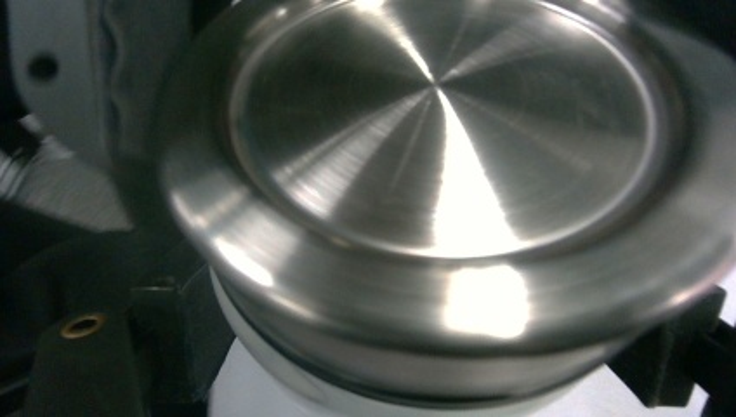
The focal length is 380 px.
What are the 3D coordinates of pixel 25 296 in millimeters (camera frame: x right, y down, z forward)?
(-174, 45, 191)

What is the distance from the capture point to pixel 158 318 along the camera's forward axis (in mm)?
70

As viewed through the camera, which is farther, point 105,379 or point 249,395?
point 249,395

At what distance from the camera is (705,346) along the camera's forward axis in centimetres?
7.0

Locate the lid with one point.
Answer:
[443,157]

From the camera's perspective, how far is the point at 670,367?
0.07 metres

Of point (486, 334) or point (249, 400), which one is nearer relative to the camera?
point (486, 334)

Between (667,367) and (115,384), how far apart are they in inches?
3.82

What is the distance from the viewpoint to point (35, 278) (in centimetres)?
19.6

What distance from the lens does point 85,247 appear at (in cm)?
20.5

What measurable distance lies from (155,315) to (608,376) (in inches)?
6.95

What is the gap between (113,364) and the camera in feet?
0.19

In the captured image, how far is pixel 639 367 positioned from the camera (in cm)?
7.6

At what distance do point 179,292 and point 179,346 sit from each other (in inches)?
0.47

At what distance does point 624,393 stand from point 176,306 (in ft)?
0.58

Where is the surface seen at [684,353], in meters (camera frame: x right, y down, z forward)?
(0.061, 0.028, 0.072)

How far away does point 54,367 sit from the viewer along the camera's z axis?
5.8cm

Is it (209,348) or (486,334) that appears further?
(209,348)
